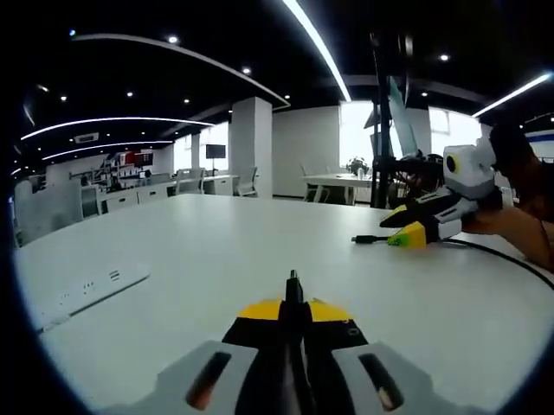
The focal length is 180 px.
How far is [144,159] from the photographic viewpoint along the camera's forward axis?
3.483 m

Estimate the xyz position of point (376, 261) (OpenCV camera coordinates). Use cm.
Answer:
(9.6, 5.6, 18.6)

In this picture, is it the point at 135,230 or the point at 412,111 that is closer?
the point at 135,230

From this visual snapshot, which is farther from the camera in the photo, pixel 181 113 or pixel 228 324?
pixel 181 113

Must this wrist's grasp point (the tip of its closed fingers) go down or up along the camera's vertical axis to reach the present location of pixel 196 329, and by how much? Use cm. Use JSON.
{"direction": "down", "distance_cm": 3.0}

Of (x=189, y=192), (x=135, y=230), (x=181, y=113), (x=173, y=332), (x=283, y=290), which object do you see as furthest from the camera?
(x=181, y=113)

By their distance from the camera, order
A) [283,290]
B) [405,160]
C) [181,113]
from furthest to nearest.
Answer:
[181,113] → [405,160] → [283,290]

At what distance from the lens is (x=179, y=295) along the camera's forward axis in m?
0.126

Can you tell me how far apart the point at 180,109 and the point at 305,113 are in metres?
3.559

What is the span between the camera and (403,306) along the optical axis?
11.1cm

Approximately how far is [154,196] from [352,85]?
13.468 feet

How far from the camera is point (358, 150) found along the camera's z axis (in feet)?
13.604

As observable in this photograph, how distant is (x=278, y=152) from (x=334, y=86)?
2.488m

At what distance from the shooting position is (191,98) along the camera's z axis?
11.034ft

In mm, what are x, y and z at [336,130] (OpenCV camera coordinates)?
(1142, -2112, 4250)

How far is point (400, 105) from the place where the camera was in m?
0.378

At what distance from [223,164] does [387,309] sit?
5986 mm

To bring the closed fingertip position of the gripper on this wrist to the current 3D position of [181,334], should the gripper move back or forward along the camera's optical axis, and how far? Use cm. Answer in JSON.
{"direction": "back", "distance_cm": 3.9}

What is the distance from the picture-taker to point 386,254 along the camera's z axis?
0.656 ft

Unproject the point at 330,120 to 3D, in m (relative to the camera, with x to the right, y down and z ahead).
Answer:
(1.002, -2.392, 4.254)

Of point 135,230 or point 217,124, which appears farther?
point 217,124

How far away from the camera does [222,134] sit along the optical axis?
550.6 cm

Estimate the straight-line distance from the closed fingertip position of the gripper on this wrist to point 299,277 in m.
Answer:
0.045

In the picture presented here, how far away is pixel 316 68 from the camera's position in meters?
2.695

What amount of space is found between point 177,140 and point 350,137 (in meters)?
6.125

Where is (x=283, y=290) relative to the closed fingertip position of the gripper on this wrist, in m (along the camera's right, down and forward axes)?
(-0.004, 0.016, 0.022)

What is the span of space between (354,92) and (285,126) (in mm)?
2204
